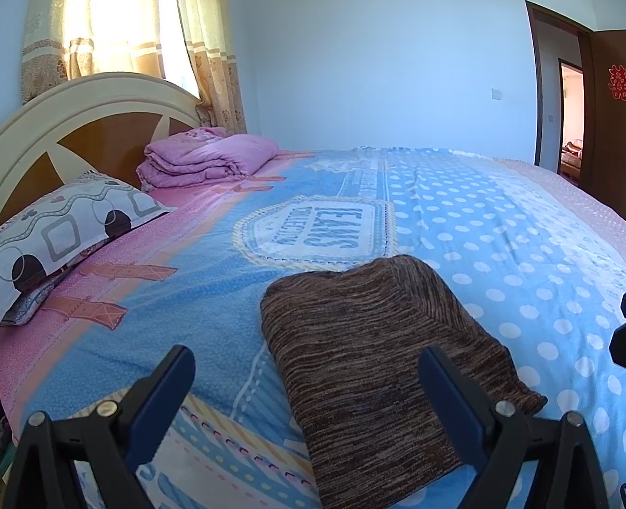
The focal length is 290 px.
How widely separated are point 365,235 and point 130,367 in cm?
42.7

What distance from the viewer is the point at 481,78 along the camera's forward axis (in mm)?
1723

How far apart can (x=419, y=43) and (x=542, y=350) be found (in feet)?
7.896

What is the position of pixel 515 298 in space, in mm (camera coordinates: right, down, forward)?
(282, 57, 321)

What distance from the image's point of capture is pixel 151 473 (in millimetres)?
150

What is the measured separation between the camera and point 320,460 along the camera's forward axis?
6.05 inches

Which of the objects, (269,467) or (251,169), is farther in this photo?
(251,169)

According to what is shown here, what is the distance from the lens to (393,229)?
0.525 metres

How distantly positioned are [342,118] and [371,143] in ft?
1.041

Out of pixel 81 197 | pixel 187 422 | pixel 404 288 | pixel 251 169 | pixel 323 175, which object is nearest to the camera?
pixel 187 422

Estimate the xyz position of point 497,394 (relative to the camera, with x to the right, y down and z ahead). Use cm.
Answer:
(16.1, 11.8, 18.8)

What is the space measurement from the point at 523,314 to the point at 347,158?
40.07 inches

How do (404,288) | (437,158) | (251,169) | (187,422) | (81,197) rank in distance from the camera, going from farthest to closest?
(437,158) > (251,169) > (81,197) > (404,288) > (187,422)

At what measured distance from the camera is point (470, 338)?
237 millimetres

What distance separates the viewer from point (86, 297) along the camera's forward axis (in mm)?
365

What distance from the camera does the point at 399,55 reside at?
1.812 meters

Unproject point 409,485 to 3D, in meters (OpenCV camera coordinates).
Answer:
(0.066, 0.151, 0.135)

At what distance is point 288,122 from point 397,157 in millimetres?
1438

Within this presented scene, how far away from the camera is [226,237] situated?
0.540 meters

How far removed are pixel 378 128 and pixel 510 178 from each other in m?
1.505

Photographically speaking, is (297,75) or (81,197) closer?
(81,197)

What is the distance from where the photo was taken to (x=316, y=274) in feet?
1.111
